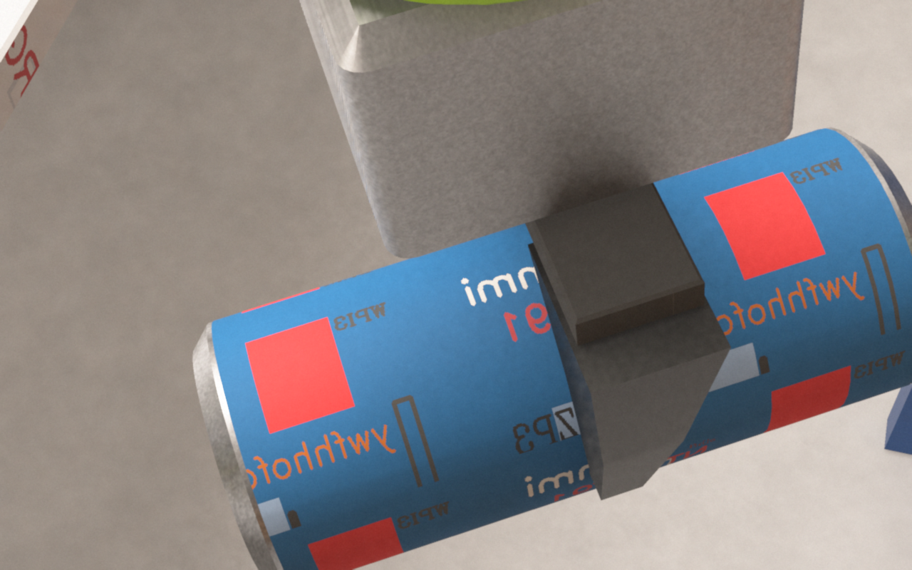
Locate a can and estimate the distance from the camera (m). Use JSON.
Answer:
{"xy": [477, 376], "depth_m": 0.256}

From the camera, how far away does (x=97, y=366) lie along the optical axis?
5.033ft

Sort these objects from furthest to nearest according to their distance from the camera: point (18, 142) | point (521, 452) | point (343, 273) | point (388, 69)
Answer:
point (18, 142), point (343, 273), point (521, 452), point (388, 69)

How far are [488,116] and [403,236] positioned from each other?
2.2 centimetres

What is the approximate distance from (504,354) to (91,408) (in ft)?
4.300

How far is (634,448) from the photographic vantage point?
222mm

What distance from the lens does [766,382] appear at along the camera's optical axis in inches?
10.38

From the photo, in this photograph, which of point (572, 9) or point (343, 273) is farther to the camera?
point (343, 273)

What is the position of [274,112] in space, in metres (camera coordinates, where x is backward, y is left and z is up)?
(-1.739, 0.216, 0.205)

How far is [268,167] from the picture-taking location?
1.690 meters

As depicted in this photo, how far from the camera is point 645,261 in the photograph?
195mm

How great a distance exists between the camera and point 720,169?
0.907ft

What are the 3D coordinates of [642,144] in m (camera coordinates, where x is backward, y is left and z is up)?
(-0.190, -0.024, 0.018)

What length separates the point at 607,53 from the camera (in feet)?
0.575

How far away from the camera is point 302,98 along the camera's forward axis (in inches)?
68.96

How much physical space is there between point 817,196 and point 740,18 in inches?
3.71

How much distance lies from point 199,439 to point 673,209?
4.136 ft

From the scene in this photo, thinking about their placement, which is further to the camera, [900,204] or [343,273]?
[343,273]
